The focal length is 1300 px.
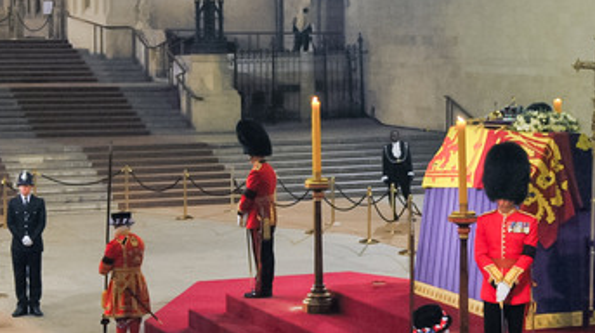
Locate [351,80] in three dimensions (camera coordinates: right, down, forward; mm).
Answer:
(1306, -2087, 31579)

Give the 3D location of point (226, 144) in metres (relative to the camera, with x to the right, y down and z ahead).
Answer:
(-1.41, -0.43, 25.71)

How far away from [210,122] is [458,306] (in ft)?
61.4

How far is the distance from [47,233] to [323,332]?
32.5ft

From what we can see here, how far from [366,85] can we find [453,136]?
2094 cm

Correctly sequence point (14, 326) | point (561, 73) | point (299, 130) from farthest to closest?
point (299, 130)
point (561, 73)
point (14, 326)

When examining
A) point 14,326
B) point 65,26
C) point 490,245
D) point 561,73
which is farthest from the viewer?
point 65,26

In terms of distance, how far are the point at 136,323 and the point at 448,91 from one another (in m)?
16.6

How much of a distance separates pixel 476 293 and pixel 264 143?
3055mm

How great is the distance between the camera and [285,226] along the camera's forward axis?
2026 cm

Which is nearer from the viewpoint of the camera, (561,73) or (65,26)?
(561,73)

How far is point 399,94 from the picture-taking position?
29.9 meters

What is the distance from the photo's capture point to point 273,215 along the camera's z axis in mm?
12349

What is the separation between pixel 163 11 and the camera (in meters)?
33.8

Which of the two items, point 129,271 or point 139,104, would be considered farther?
point 139,104

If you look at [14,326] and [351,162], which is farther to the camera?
[351,162]

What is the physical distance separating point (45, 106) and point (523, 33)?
10.4m

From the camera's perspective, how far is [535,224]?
28.4 ft

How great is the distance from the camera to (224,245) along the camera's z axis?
60.3 ft

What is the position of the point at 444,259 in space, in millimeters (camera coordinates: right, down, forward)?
(1189, 748, 10501)

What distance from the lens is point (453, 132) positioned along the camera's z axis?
33.2 feet

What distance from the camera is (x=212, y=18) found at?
92.9 ft

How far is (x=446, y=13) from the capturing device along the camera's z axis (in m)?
27.6
